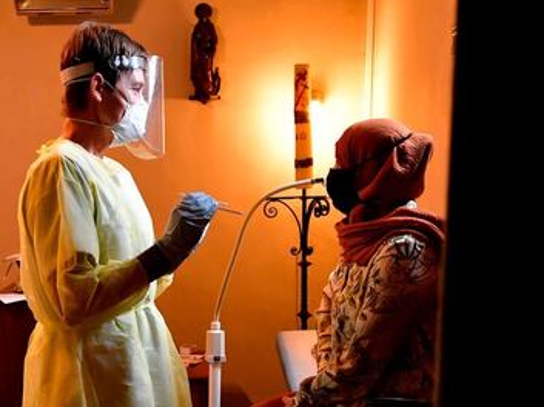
Operator: Need to know the nearer one: the metal stand located at [304, 228] or the surface at [137, 262].
A. the surface at [137, 262]
B. the metal stand located at [304, 228]
Robot: A
Operator: the camera and the curved metal rod located at [245, 225] more than 750 cm apart?
A. No
B. Yes
Robot: A
Operator: the red scarf located at [386, 228] further than 720 cm from cam
A. Yes
B. No
Robot: B
Operator: the depth at the striped cylindrical object located at [302, 122]?
A. 482 cm
B. 244 cm
Robot: A
Operator: Between the surface at [535, 5] and the surface at [273, 60], what's closest to the camera?
A. the surface at [535, 5]
B. the surface at [273, 60]
Robot: A
